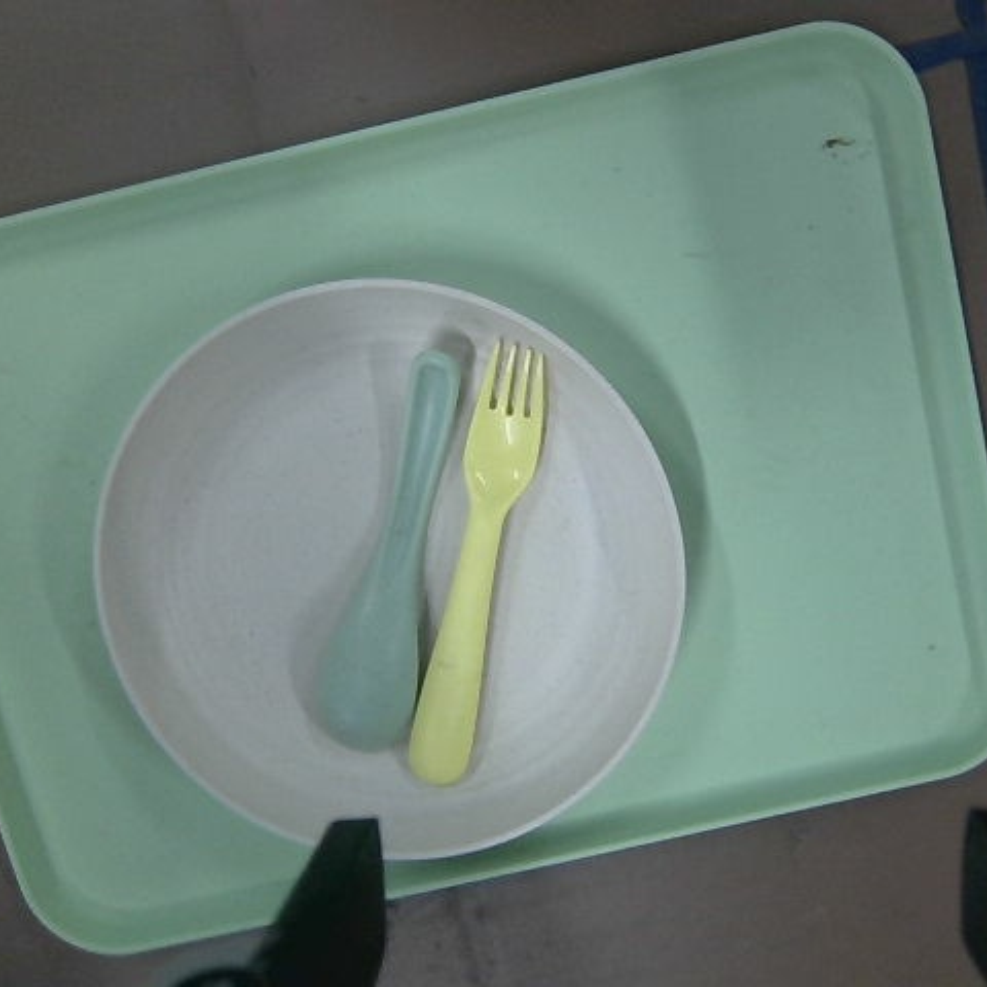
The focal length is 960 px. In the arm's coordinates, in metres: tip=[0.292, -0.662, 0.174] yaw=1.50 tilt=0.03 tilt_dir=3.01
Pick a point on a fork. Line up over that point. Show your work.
Fork: pixel (502, 447)
Going straight down, the gripper lands at: (631, 614)
Gap right in the image ≈ -0.042 m
Gap up in the image ≈ 0.060 m
Image right, in the arm's axes = (cos(yaw), sin(yaw)) = (cos(1.50), sin(1.50)) = (0.071, 0.997)
Image up, in the arm's axes = (-sin(yaw), cos(yaw)) = (-0.997, 0.071)
Move = gap right × image right + gap up × image up = -0.042 × (0.071, 0.997) + 0.060 × (-0.997, 0.071) = (-0.063, -0.038) m
New position = tip + move = (0.292, -0.662) + (-0.063, -0.038) = (0.229, -0.700) m
Length of the move = √((-0.063)² + (-0.038)²) = 0.074 m
Lined up before moving (within 0.02 m)? 0.074 ≥ 0.02, so no
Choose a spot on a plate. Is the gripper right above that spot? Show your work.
Plate: pixel (247, 492)
Going straight down, the gripper lands at: (631, 614)
Gap right in the image ≈ -0.130 m
Gap up in the image ≈ 0.047 m
Image right, in the arm's axes = (cos(yaw), sin(yaw)) = (cos(1.50), sin(1.50)) = (0.071, 0.997)
Image up, in the arm's axes = (-sin(yaw), cos(yaw)) = (-0.997, 0.071)
Move = gap right × image right + gap up × image up = -0.130 × (0.071, 0.997) + 0.047 × (-0.997, 0.071) = (-0.056, -0.126) m
New position = tip + move = (0.292, -0.662) + (-0.056, -0.126) = (0.236, -0.788) m
Length of the move = √((-0.056)² + (-0.126)²) = 0.138 m
Lined up (within 0.02 m)? 0.138 ≥ 0.02, so no
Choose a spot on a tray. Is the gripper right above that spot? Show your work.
Tray: pixel (718, 216)
Going straight down, the gripper lands at: (631, 614)
Gap right in the image ≈ 0.031 m
Gap up in the image ≈ 0.136 m
Image right, in the arm's axes = (cos(yaw), sin(yaw)) = (cos(1.50), sin(1.50)) = (0.071, 0.997)
Image up, in the arm's axes = (-sin(yaw), cos(yaw)) = (-0.997, 0.071)
Move = gap right × image right + gap up × image up = 0.031 × (0.071, 0.997) + 0.136 × (-0.997, 0.071) = (-0.133, 0.041) m
New position = tip + move = (0.292, -0.662) + (-0.133, 0.041) = (0.159, -0.621) m
Length of the move = √((-0.133)² + 0.041²) = 0.139 m
Lined up (within 0.02 m)? 0.139 ≥ 0.02, so no
